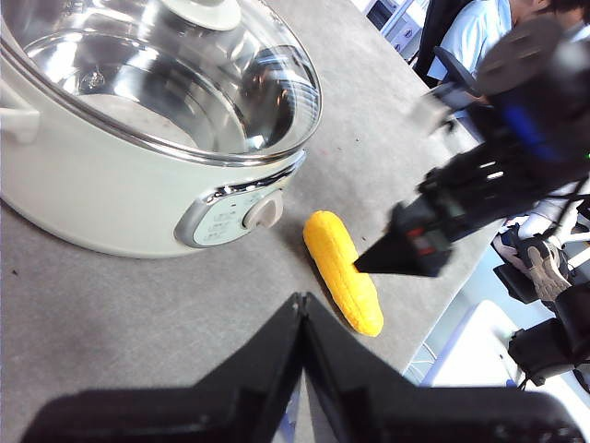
1. Please report the left/right offset of the corn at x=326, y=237 from the gripper. Use a full sentence.
The TCP must translate sideways to align with the corn, by 2.5 cm to the right.
2. Tell the distance of the fingers tips to the lid at x=148, y=69. Use a full sentence.
The Euclidean distance from the gripper fingertips to the lid at x=148, y=69 is 35.1 cm.
3. How much does the wrist need to advance for the fingertips to be even with the corn? Use a full sentence.
Along the gripper's pointing direction, the corn lies ahead of the fingertips by 27.7 cm.
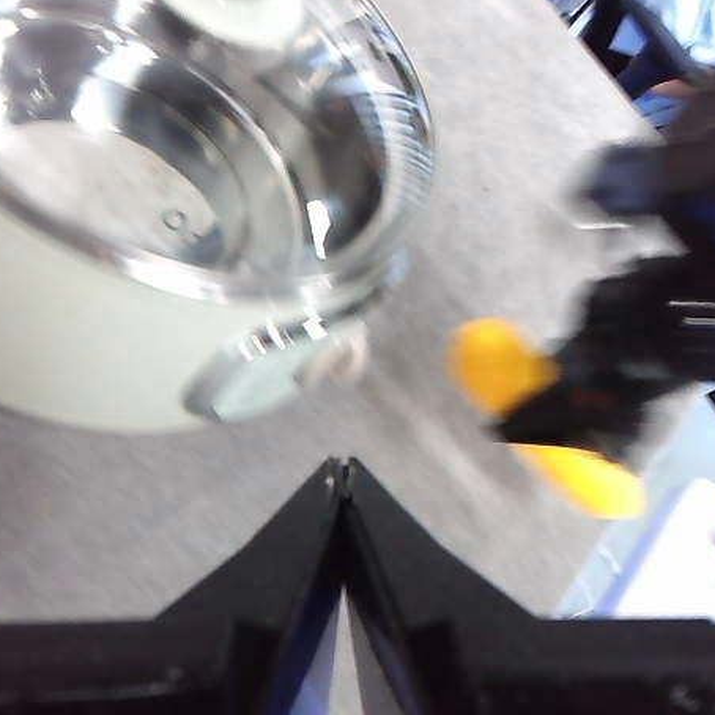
4. Please report the left/right offset of the lid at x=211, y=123 from the gripper. Use a full sentence.
The TCP must translate sideways to align with the lid, by 7.3 cm to the left.
5. How much does the wrist need to advance for the fingertips to be even with the lid? Use a full sentence.
Along the gripper's pointing direction, the lid lies ahead of the fingertips by 30.7 cm.
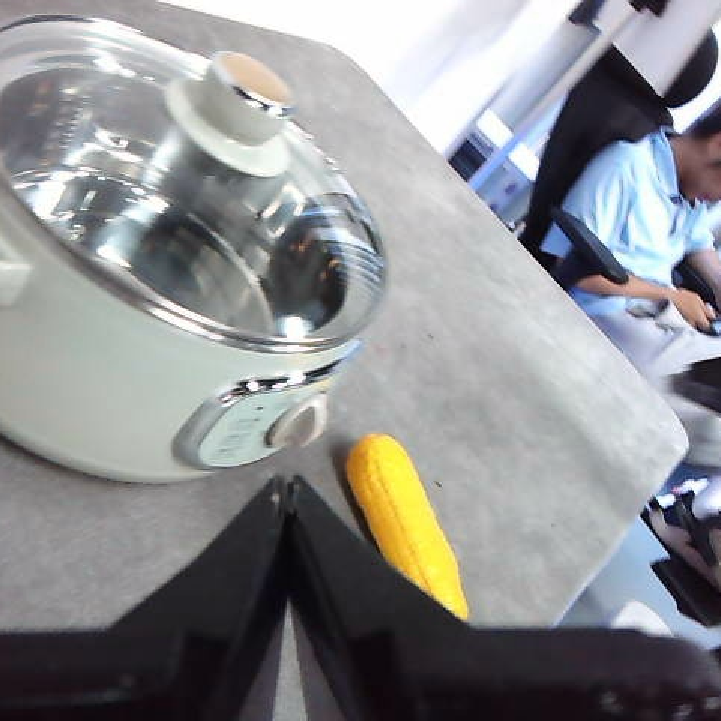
6. Please report the left/right offset of the corn from the gripper. Use a full sentence.
The TCP must translate sideways to align with the corn, by 6.5 cm to the right.
7. How much does the wrist need to advance for the fingertips to be even with the pot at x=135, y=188? Use a full sentence.
Along the gripper's pointing direction, the pot lies ahead of the fingertips by 35.3 cm.
